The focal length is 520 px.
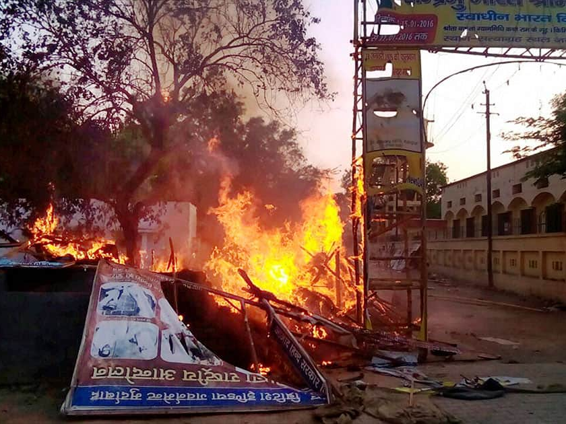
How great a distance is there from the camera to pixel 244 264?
13.7 meters

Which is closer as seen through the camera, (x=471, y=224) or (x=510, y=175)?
(x=510, y=175)

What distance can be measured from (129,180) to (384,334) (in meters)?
6.58

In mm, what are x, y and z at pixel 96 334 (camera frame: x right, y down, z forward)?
(-2257, 1478, 6396)

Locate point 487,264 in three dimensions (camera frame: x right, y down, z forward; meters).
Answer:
(10.58, 2.74, 26.68)

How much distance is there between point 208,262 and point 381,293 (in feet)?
32.8

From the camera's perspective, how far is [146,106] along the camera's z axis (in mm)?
10965

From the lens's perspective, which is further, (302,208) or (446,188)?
(446,188)

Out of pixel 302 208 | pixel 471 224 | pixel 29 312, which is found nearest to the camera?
pixel 29 312

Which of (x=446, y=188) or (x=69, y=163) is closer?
(x=69, y=163)

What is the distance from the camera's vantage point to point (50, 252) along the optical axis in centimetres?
1039

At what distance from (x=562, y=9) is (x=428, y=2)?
10.5 feet

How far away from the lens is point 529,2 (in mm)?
11624

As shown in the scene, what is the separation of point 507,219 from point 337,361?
2493 centimetres

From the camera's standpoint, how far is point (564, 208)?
2308 cm

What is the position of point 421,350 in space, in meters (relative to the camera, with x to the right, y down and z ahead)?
(2.50, 2.50, 9.36)

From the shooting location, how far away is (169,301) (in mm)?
8113

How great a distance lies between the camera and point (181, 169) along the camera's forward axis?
15.8m

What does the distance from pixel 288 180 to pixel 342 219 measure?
1049 cm

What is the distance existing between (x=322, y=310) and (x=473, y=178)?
26375mm

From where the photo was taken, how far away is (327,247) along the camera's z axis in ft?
51.5

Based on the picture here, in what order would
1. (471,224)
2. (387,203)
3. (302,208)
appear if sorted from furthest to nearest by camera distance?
1. (471,224)
2. (302,208)
3. (387,203)

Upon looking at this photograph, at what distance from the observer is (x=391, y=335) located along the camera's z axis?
917 centimetres
